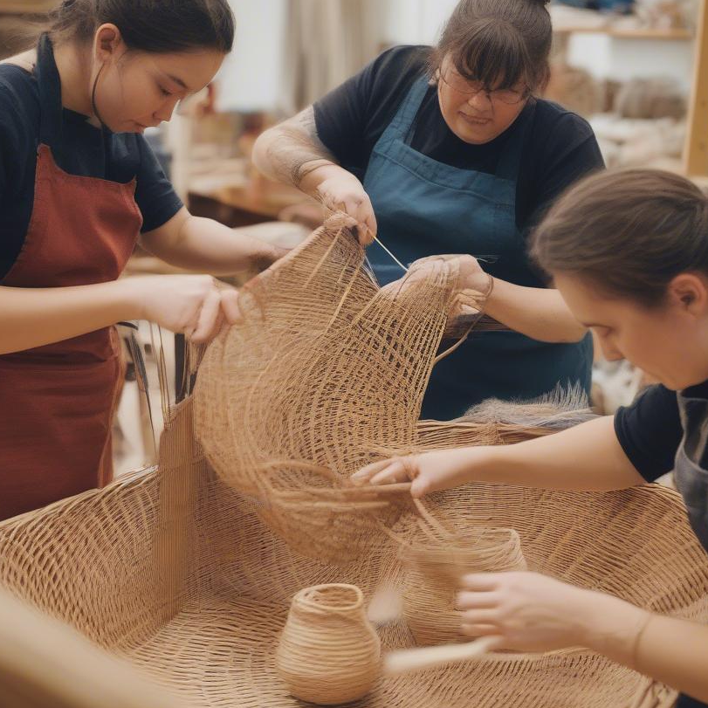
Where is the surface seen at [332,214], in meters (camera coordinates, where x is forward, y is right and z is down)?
(1.65, -0.03, -0.22)

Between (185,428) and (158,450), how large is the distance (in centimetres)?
6

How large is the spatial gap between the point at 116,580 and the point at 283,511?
0.30 m

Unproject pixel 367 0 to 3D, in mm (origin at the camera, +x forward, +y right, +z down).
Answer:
(6237, 84, -2143)

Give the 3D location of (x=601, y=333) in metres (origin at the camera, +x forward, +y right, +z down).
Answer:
(1.10, 0.26, -0.02)

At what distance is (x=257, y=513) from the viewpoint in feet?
5.28

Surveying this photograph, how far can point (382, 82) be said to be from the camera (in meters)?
1.81

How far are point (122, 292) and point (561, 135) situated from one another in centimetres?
77

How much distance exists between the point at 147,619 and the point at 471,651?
0.56 meters

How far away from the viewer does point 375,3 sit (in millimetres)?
6290

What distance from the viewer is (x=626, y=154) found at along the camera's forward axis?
373 cm

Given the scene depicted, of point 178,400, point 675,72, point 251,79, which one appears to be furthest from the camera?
point 251,79

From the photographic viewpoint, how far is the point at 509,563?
4.63 ft

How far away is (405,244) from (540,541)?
549 millimetres

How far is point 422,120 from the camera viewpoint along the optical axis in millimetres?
1778

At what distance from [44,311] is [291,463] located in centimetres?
40

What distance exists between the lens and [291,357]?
1611 mm

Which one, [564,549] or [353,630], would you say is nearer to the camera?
[353,630]

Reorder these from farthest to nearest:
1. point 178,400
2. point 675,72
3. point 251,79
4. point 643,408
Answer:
point 251,79 > point 675,72 > point 178,400 > point 643,408

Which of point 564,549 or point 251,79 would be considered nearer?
point 564,549

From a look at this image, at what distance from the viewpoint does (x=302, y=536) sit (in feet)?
4.50

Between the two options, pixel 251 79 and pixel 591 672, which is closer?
pixel 591 672

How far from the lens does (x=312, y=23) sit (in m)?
6.12
